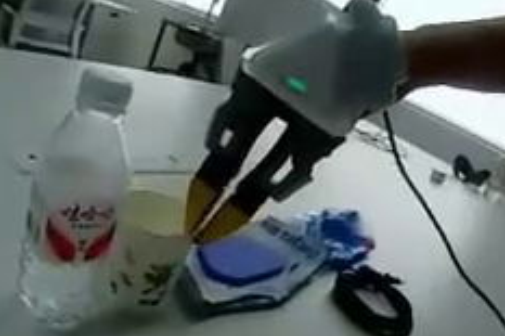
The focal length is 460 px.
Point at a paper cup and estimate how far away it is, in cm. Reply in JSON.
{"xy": [154, 243], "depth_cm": 30.5}
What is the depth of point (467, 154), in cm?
234.9
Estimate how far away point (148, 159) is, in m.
0.65
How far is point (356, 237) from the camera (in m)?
0.63
